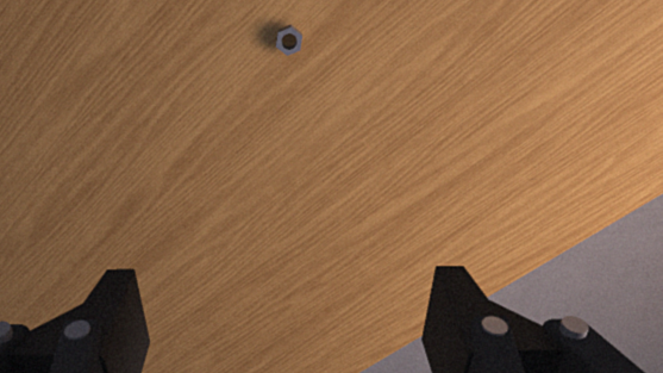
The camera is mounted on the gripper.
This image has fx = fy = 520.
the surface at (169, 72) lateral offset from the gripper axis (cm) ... left: 8
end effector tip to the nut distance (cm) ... 26
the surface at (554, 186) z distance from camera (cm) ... 41
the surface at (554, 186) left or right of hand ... right
